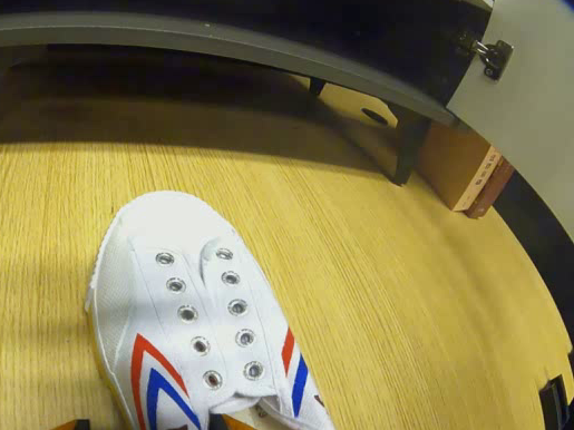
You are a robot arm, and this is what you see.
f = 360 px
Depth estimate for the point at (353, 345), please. Roughly 9.1 in from the viewpoint.
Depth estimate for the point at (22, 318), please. Roughly 5.2 in from the viewpoint.
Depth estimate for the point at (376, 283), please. Roughly 11.6 in from the viewpoint.
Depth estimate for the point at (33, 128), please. Roughly 9.7 in from the viewpoint.
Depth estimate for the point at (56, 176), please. Roughly 8.4 in from the viewpoint.
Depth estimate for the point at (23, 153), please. Roughly 8.6 in from the viewpoint.
